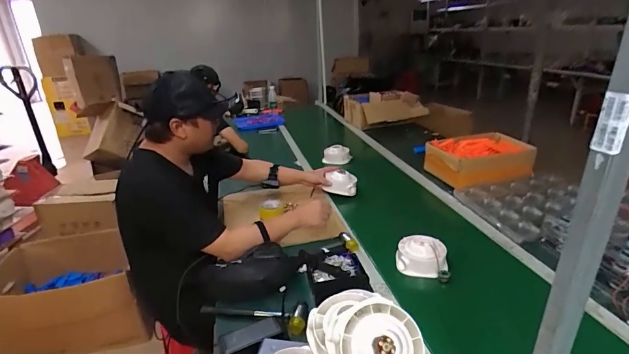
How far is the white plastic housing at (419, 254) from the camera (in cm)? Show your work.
Edges: (395, 255), (447, 255)
Actual size ~ 14.3 cm
Size in the image = 447 - 395 = 52 px
Focal length ~ 370 px
Depth = focal length * actual size / size in the image = 370 * 14.3 / 52 = 101.8 cm
